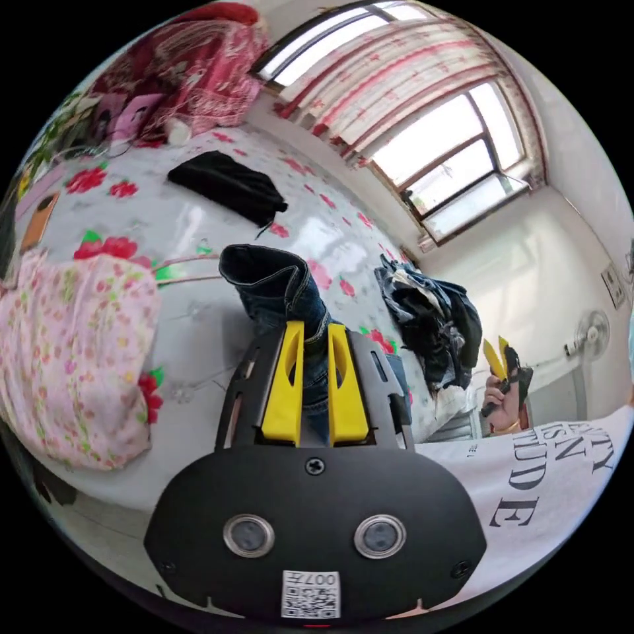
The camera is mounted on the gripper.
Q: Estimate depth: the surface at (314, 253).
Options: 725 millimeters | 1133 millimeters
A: 725 millimeters
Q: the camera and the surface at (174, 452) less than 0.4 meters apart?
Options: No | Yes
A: Yes
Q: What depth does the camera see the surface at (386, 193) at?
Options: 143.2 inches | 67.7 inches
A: 67.7 inches
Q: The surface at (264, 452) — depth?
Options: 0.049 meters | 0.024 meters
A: 0.049 meters
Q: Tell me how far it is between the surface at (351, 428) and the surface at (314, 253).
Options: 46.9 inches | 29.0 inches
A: 29.0 inches
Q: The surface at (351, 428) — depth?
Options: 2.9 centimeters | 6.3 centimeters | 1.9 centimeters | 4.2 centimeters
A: 6.3 centimeters
